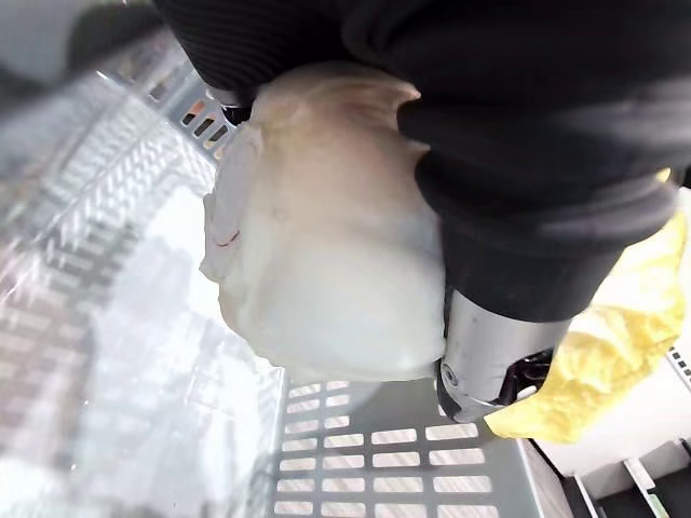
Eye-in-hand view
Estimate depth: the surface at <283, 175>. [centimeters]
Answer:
7.9 centimeters
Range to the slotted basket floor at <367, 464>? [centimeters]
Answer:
22.7 centimeters
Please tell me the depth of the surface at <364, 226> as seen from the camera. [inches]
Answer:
3.0 inches
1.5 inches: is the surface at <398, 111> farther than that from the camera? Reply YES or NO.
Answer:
YES
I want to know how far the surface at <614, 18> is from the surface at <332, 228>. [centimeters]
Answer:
5.7 centimeters
